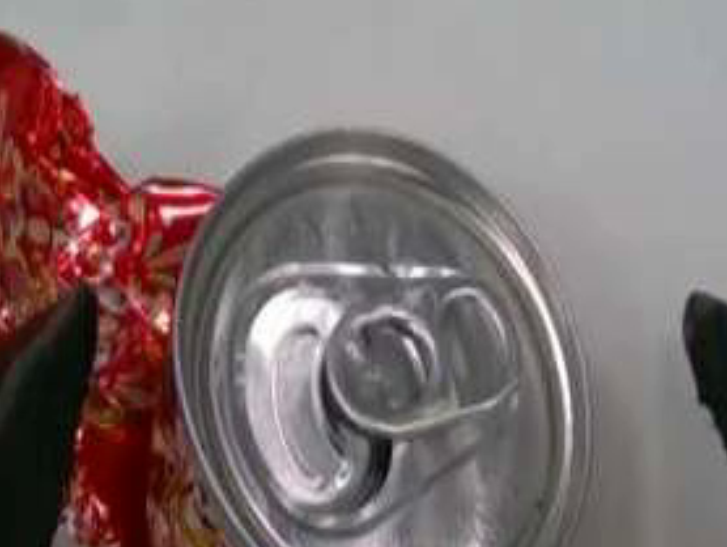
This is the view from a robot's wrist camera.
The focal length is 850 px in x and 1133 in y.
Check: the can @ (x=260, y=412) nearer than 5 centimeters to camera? Nope.
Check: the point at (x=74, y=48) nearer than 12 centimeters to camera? Nope.
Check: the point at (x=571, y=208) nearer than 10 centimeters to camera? Nope.
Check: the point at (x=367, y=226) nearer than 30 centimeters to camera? Yep.
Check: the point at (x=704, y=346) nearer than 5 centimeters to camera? Nope.
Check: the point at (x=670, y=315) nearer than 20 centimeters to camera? Yep.
